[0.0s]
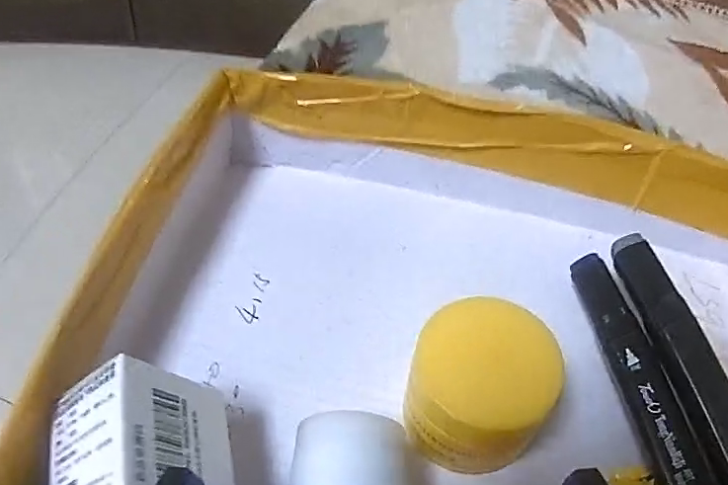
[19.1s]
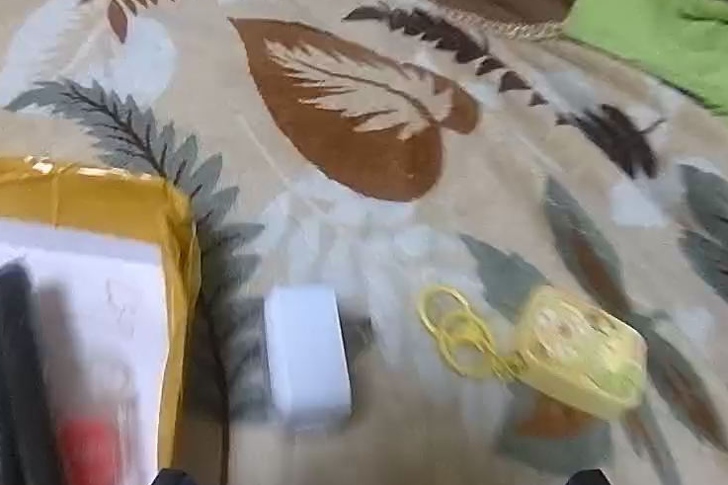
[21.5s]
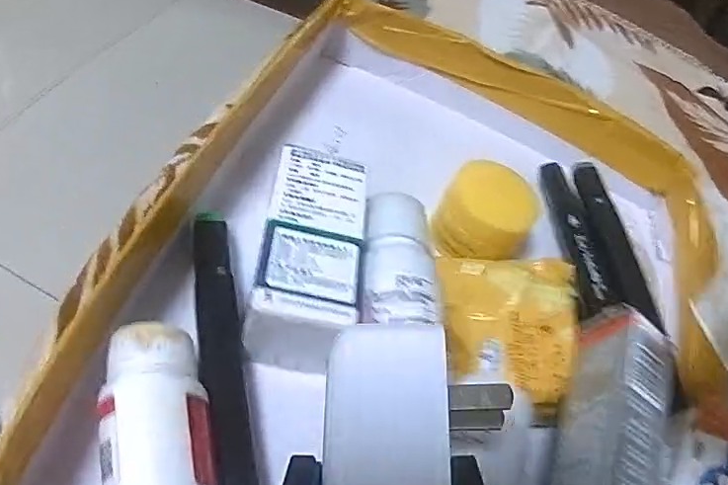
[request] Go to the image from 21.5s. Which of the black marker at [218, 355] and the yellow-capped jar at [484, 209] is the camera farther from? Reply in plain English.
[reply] The yellow-capped jar, I'd say.
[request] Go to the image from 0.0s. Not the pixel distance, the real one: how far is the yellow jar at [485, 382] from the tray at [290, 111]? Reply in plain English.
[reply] That's roughly 12.9 cm.
